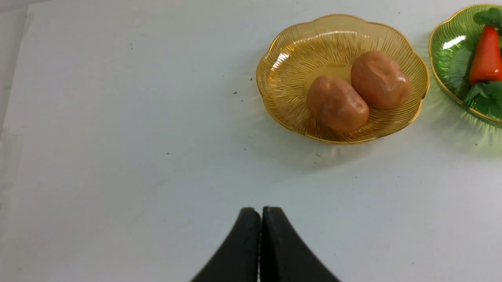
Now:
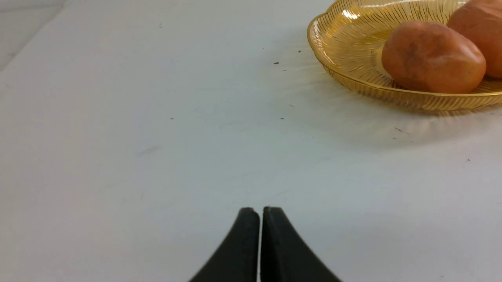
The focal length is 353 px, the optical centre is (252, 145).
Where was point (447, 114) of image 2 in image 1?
[348, 140]
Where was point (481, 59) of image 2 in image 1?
[364, 110]
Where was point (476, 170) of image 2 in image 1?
[358, 185]
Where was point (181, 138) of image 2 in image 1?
[178, 171]
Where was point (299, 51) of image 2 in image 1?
[250, 78]
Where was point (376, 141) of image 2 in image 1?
[304, 165]
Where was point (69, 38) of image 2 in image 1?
[54, 64]
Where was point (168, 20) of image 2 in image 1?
[137, 39]
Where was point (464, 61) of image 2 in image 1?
[353, 115]
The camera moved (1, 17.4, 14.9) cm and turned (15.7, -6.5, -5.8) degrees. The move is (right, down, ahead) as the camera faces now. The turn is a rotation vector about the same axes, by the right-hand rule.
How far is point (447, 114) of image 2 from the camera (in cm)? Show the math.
Same point in image 1: (348, 140)
Lens distortion: small
Without the rotation = (348, 140) rotated by (-15.7, 6.5, 5.8) degrees = (392, 253)
Shift in y = 253 - 114 = 139 px
Pixels from centre = 253 - 145 = 108 px
Depth = (focal length · move down - pixels from centre · move ahead) / shift = (353 · 17.4 - 108 · 14.9) / 139 = (6142.2 - 1609.2) / 139 = 4533 / 139 = 32.6 cm
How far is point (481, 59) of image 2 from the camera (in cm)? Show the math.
Same point in image 1: (364, 110)
Lens distortion: small
Without the rotation = (364, 110) rotated by (-15.7, 6.5, 5.8) degrees = (410, 223)
Shift in y = 223 - 59 = 164 px
Pixels from centre = 223 - 145 = 78 px
Depth = (focal length · move down - pixels from centre · move ahead) / shift = (353 · 17.4 - 78 · 14.9) / 164 = (6142.2 - 1162.2) / 164 = 4980 / 164 = 30.4 cm
